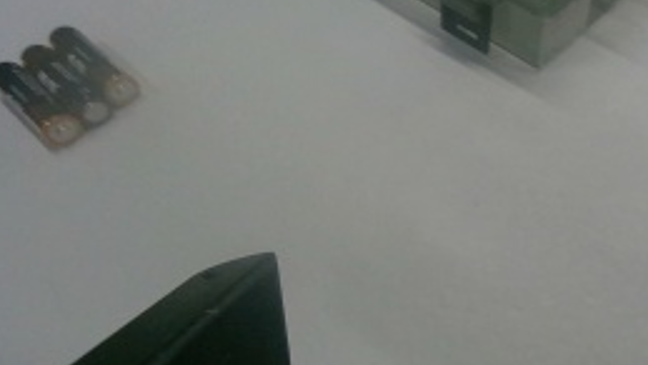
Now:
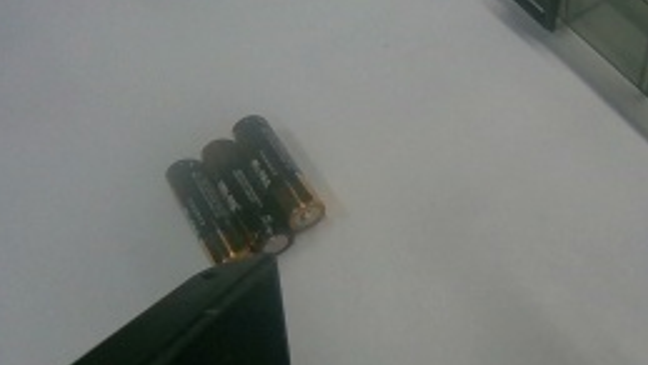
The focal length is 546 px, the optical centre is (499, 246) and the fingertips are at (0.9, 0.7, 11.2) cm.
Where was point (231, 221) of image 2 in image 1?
[51, 97]
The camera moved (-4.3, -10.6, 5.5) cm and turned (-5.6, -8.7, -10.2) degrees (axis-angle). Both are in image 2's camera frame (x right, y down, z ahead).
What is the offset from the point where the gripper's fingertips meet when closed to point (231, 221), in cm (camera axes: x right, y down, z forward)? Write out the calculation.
In image 1: (51, 97)
Lens distortion: small
With the camera's turn undone = (51, 97) rotated by (5.6, 8.7, 10.2) degrees = (196, -10)
Shift in y = -10 - 221 = -231 px
Pixels from centre = -10 - 246 = -256 px
Depth = (focal length · move down - pixels from centre · move ahead) / shift = (546 · (-10.6) - (-256) · 5.5) / (-231) = (-5787.6 - (-1408)) / (-231) = -4379.6 / (-231) = 19.0 cm
Right of the camera = (x - centre x) · depth / focal length = (231 - 499) · 19.0 / 546 = -9.3 cm
Down from the camera = (y - centre y) · depth / focal length = (221 - 246) · 19.0 / 546 = -0.9 cm
Offset = (right, down, depth) - fingertips = (-9.3, -0.9, 19.0) - (0.9, 0.7, 11.2) = (-10.2, -1.6, 7.8) cm
Between the fingers? no
